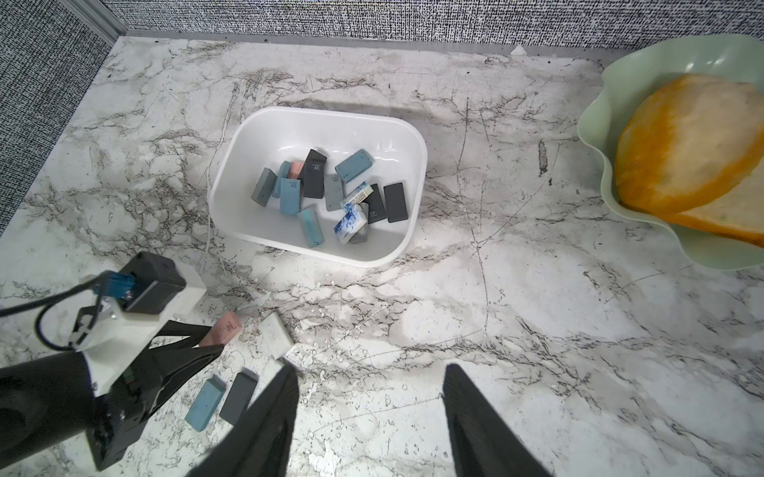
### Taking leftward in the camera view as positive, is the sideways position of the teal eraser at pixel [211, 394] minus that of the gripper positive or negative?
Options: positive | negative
positive

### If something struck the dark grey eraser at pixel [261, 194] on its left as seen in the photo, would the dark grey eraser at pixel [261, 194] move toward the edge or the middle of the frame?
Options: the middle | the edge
the middle

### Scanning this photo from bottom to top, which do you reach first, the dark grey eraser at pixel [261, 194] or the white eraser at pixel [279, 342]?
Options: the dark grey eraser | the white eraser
the white eraser

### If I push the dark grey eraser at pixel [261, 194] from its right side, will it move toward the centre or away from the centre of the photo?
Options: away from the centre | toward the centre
away from the centre

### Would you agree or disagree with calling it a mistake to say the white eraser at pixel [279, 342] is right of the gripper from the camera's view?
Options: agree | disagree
agree

